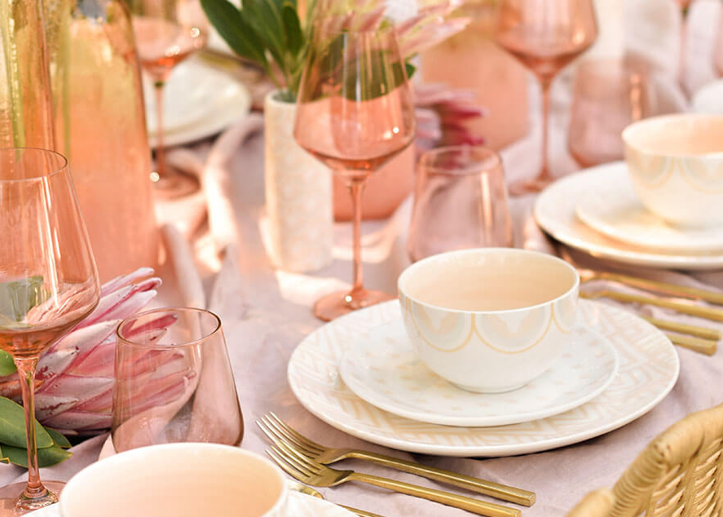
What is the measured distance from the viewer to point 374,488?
0.60 m

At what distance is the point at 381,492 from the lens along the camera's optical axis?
1.96ft

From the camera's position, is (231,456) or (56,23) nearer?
(231,456)

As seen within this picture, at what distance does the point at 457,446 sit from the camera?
600 mm

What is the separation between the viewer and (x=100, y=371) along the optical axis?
0.65 meters

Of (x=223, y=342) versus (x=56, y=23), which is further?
(x=56, y=23)

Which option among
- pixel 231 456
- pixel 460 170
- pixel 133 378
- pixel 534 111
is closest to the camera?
pixel 231 456

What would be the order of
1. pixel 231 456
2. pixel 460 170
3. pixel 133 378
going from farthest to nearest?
pixel 460 170, pixel 133 378, pixel 231 456

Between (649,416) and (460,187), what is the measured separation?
0.84 feet

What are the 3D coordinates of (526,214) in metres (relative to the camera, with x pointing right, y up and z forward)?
(0.17, 0.04, 1.03)

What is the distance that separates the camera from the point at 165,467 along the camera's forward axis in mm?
477

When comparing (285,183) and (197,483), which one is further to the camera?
(285,183)

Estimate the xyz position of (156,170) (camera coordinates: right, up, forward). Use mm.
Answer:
(-241, 103, 1204)

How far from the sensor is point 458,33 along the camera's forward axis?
1.21 meters

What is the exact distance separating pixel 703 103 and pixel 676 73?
0.81ft

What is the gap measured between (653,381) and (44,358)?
0.39 metres

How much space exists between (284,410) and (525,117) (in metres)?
0.69

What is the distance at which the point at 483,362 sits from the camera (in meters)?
0.63

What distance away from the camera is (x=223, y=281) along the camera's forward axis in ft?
2.93

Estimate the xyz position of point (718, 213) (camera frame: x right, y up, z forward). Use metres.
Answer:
(0.32, 0.04, 0.90)

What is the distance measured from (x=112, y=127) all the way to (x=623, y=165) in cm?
54

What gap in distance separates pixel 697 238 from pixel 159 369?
1.78 ft

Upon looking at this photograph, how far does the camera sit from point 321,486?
1.96 ft
